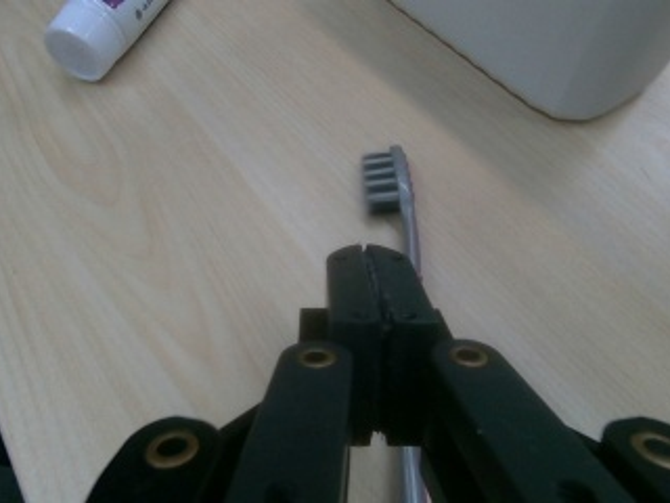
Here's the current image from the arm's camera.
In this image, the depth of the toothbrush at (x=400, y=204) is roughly 16.6 centimetres.
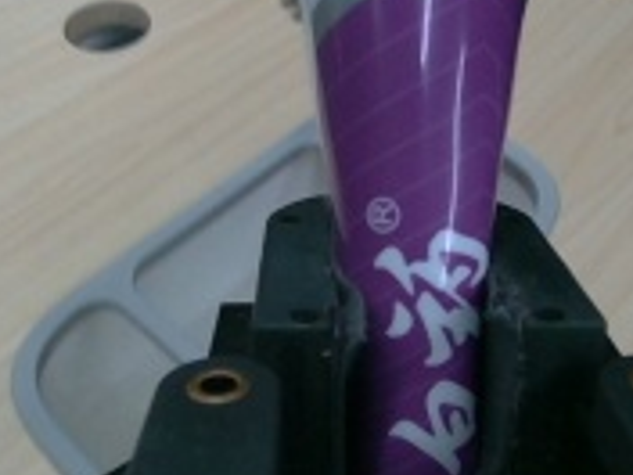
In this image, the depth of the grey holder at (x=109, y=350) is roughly 19.8 centimetres.
